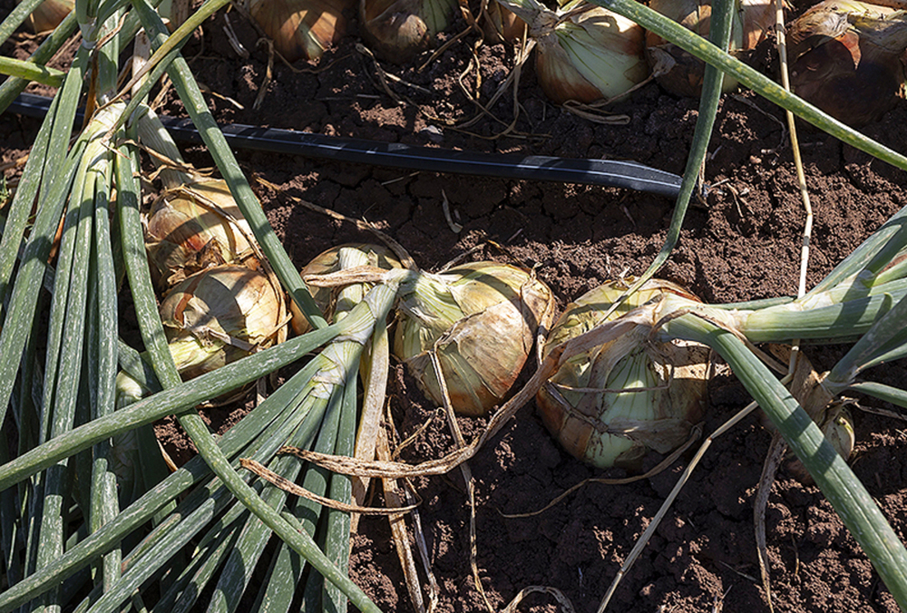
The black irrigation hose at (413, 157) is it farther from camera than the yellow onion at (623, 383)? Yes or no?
yes
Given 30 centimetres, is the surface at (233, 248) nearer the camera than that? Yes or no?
no
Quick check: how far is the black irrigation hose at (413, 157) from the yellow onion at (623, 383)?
198 millimetres
